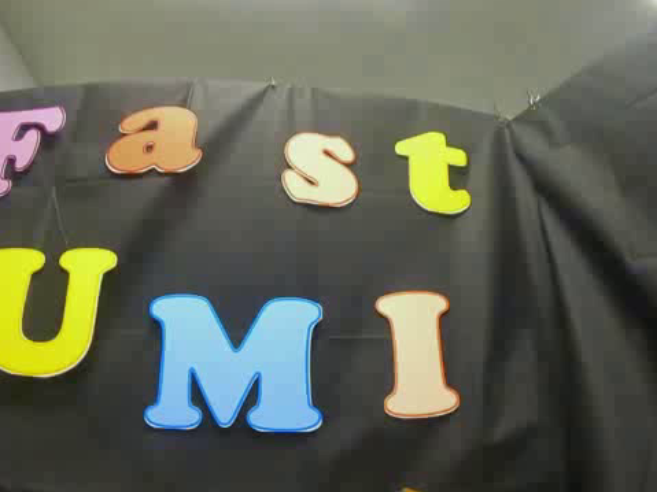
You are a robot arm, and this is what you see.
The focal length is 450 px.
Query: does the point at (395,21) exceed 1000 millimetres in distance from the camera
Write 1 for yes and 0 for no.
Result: 1
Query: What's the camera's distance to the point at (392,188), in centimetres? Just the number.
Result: 105.7
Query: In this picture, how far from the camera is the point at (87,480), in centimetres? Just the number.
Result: 62.6
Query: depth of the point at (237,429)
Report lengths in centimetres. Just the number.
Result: 72.4
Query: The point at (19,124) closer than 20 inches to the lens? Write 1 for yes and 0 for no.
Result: 0
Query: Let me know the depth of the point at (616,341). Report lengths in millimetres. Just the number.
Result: 744
